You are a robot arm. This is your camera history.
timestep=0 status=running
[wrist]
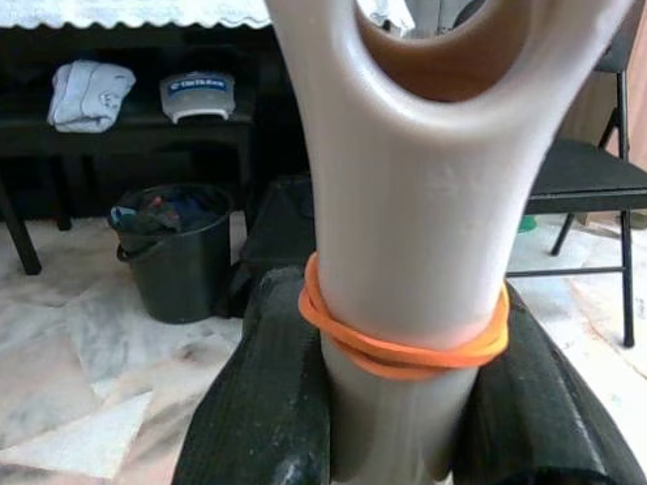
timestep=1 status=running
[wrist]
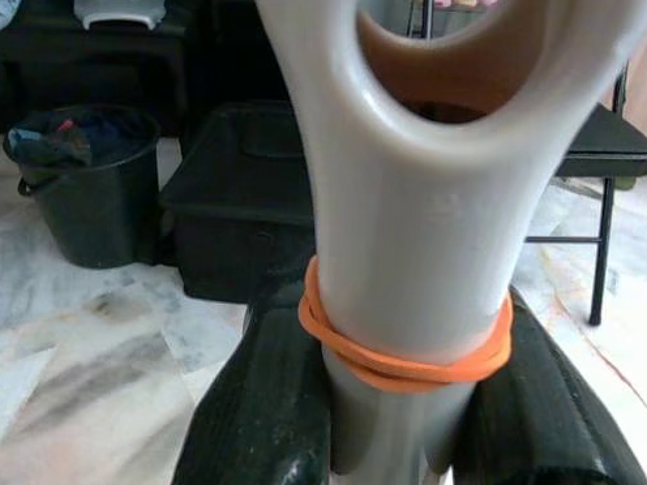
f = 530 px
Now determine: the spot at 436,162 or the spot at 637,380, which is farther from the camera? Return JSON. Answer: {"result": "spot at 637,380"}
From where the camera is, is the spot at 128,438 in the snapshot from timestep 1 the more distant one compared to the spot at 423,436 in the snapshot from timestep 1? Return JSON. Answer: {"result": true}
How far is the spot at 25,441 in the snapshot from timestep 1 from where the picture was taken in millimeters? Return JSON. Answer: {"result_mm": 879}
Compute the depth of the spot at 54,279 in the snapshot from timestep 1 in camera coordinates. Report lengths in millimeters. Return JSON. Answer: {"result_mm": 1161}
